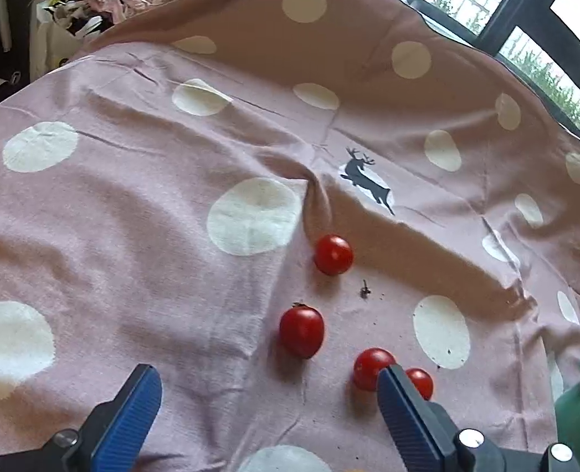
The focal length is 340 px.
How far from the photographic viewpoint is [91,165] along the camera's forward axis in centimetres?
23.1

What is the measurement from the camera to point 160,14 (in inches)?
16.80

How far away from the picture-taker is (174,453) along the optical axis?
0.111 m

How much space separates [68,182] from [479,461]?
278 millimetres

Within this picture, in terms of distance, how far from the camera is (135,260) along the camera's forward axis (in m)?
0.198

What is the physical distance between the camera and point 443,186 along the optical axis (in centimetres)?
42.6

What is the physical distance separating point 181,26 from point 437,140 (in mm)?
434

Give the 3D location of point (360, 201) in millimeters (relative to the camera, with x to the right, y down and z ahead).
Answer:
(58, -29, 275)

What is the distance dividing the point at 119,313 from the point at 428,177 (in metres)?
0.399

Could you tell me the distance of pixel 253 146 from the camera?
31.2 centimetres

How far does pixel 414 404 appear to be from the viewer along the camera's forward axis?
8.6 cm

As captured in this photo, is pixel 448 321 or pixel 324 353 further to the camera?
pixel 448 321

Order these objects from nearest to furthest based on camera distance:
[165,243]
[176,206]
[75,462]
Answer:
[75,462] → [165,243] → [176,206]

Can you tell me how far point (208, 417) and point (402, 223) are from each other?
219 millimetres

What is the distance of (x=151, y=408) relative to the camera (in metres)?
0.098

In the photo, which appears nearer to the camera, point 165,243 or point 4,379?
point 4,379

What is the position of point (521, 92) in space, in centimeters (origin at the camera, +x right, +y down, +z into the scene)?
(43.3, -28.6, 49.1)

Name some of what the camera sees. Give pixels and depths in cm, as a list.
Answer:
- cloth (118,251): 19.8 cm
- tomatoes (301,330): 19.0 cm
